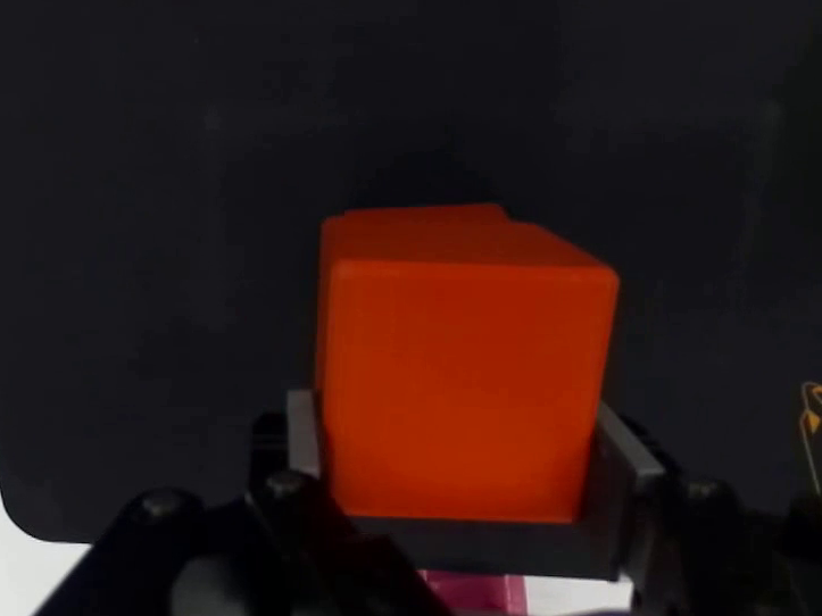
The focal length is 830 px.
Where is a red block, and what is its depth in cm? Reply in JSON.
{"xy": [470, 390], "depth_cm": 15.5}
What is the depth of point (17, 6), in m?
0.266
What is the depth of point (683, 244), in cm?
27.1
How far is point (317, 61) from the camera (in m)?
0.262
